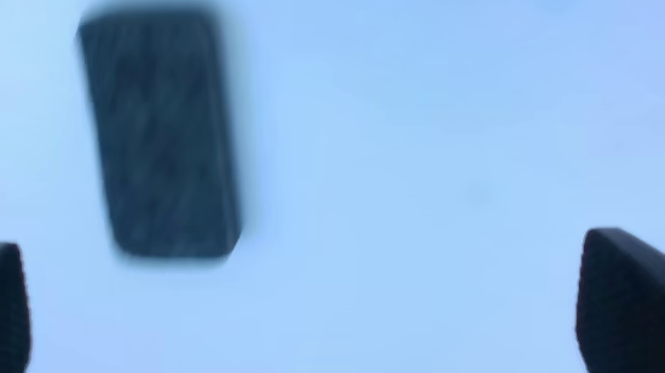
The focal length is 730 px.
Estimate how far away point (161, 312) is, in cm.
32.8
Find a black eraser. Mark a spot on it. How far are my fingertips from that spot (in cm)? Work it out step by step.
Where the fingertips would meet: pixel (303, 274), depth ≈ 12.0 cm
Black eraser: pixel (152, 59), depth ≈ 28.6 cm
Forward = object depth − fingertip depth = 28.6 − 12.0 = 16.6 cm
Right of the fingertips ≈ -5.3 cm
Down from the fingertips ≈ -4.2 cm
Distance = √(forward² + right² + down²) = √(16.6² + (-5.3)² + (-4.2)²) = 17.9 cm
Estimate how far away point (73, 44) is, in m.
0.298
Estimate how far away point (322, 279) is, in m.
0.313
